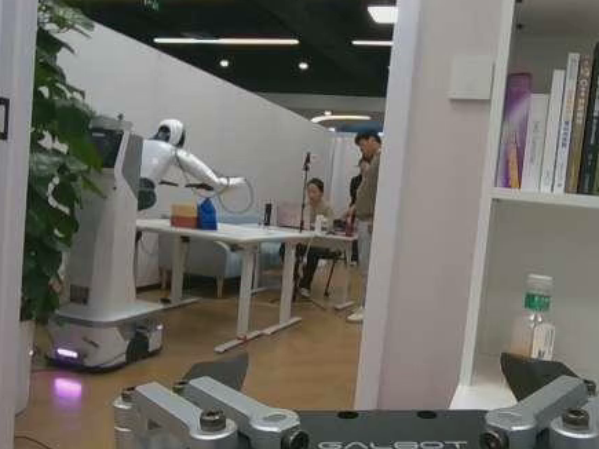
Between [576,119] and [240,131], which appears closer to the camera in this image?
[576,119]

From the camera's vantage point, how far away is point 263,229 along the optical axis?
448.9 cm

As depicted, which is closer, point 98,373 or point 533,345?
point 533,345

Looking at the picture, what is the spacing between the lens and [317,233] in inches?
181.51

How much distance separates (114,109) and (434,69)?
3.901m

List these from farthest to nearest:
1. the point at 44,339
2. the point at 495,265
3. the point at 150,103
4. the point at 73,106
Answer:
the point at 150,103 → the point at 44,339 → the point at 73,106 → the point at 495,265

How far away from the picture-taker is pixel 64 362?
2920 mm

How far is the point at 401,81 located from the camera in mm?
1154

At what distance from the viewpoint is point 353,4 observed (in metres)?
7.207

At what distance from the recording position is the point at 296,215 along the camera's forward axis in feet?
16.517

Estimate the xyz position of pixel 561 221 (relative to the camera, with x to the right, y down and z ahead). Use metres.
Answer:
(0.521, -0.007, 1.034)

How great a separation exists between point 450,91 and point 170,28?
24.058 ft

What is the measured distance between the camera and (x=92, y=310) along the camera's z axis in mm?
2879

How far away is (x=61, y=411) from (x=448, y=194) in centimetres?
203.6

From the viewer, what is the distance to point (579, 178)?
2.820 ft

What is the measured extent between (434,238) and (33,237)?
1.725 meters

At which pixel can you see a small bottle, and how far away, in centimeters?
(533,321), 85.3 centimeters

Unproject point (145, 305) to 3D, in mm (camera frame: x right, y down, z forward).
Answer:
(-889, 469, 3213)
